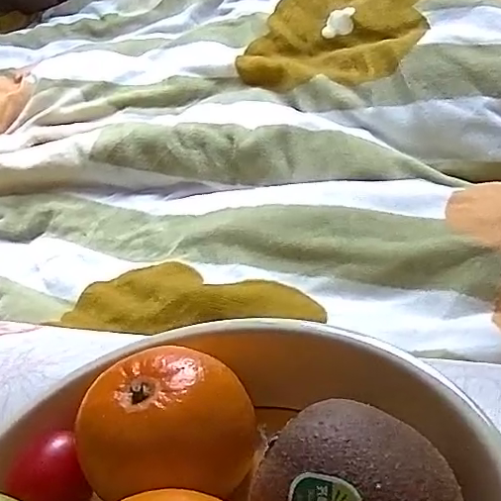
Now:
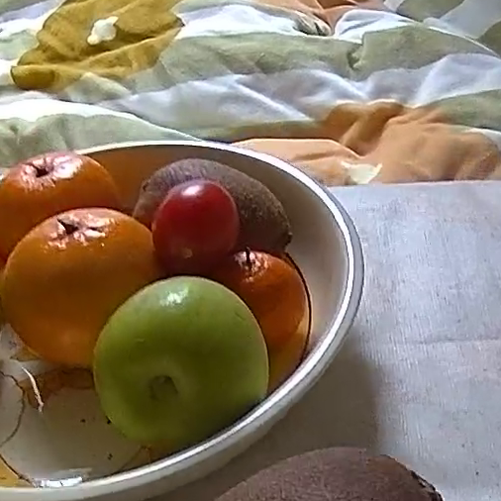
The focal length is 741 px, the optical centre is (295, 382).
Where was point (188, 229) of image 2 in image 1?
out of view
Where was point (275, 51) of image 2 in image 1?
out of view
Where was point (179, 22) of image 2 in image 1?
[424, 22]
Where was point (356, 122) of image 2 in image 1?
out of view
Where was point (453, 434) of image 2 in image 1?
out of view
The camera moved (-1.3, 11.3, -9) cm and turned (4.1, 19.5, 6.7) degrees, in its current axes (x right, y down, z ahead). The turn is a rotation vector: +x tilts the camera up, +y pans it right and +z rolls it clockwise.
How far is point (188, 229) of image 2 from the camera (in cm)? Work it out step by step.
Match in image 1: out of view, so can't triangulate
Estimated depth ≈ 24.0 cm
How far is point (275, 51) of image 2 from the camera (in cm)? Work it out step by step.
Match in image 1: out of view, so can't triangulate
Estimated depth ≈ 77.1 cm
